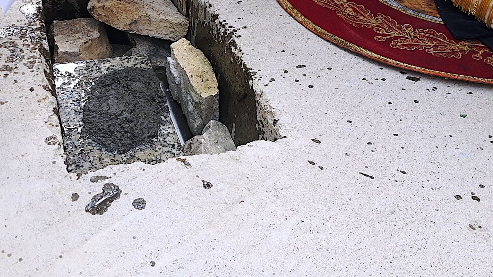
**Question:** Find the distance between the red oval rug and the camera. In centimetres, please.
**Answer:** 146 cm

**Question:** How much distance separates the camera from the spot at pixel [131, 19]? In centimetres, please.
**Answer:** 148 cm

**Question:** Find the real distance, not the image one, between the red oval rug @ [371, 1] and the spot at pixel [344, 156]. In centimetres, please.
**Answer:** 44 cm

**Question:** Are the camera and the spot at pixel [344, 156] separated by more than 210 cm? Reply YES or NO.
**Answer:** NO

